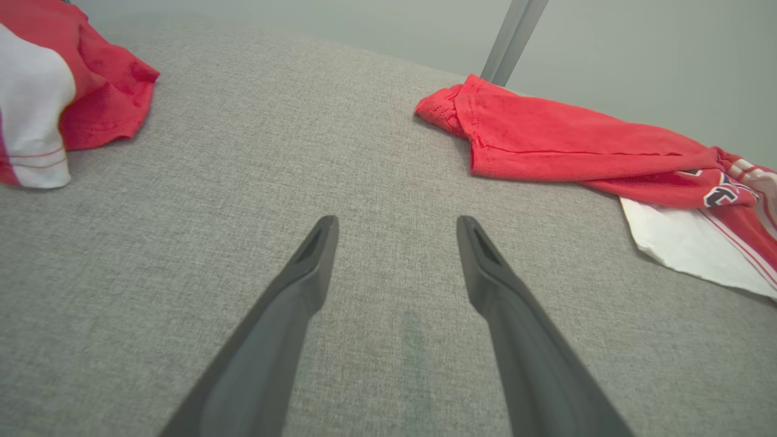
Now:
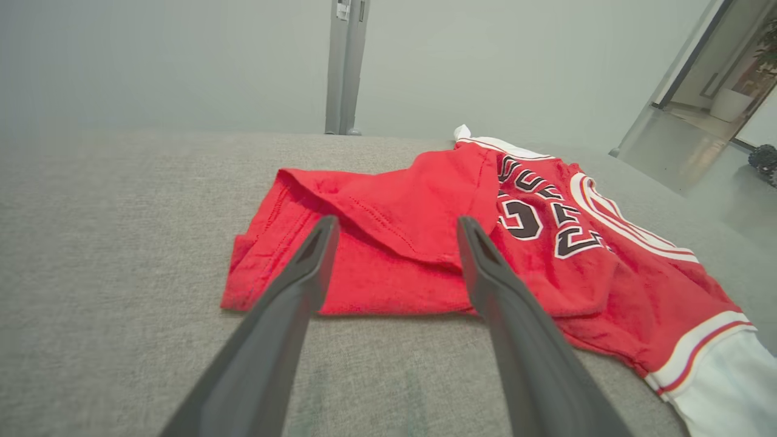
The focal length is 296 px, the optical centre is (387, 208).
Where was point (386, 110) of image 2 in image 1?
[543, 82]
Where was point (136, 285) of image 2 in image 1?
[395, 144]
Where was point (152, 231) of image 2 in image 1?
[396, 113]
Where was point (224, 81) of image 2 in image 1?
[406, 22]
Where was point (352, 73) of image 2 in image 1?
[523, 37]
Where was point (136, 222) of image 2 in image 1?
[384, 104]
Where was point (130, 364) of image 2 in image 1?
[400, 189]
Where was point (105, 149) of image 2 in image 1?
[343, 51]
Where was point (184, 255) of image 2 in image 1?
[422, 135]
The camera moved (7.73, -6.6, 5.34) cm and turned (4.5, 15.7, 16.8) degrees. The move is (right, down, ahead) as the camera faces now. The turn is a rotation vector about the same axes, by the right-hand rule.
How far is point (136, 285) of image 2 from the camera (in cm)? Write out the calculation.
In image 1: (395, 144)
Lens distortion: too large to triangulate
Depth by eye ~ 16.3 cm
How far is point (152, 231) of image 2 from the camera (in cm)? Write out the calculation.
In image 1: (396, 113)
Lens distortion: small
With the camera's turn undone = (396, 113) rotated by (-4.5, -15.7, -16.8) degrees = (290, 148)
Shift in x = 290 - 152 = 138 px
Pixels from centre = 290 - 387 = -97 px
Depth = (focal length * move right - pixels from centre * move ahead) / shift = (296 * 7.73 - (-97) * 5.34) / 138 = (2288.08 - (-517.98)) / 138 = 2806.06 / 138 = 20.3 cm
